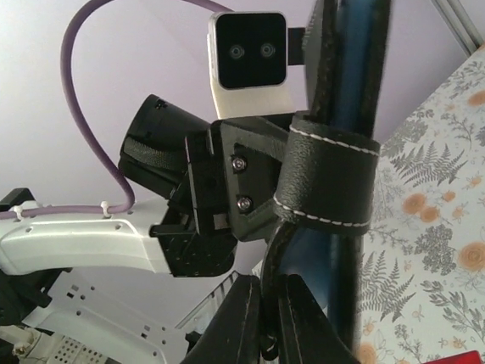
Q1. is the strap at [324, 193] thinner than 0.0099 m across
1) No
2) Yes
A1. 1)

